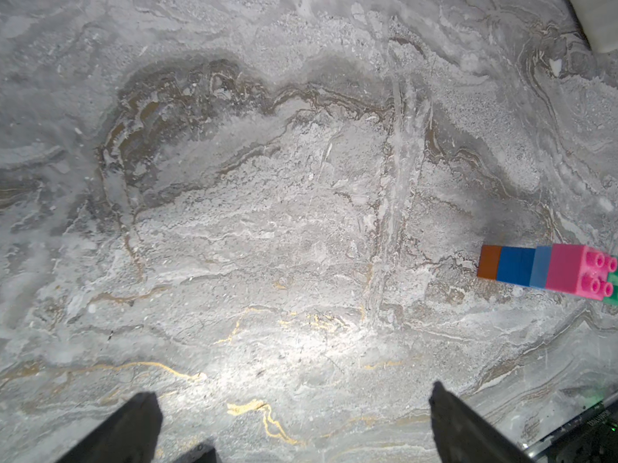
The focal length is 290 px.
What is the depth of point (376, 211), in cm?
24.6
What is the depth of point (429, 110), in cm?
25.9
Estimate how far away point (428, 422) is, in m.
0.280
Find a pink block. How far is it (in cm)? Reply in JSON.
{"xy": [580, 265], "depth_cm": 19.2}
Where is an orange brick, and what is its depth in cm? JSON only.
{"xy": [490, 251], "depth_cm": 28.3}
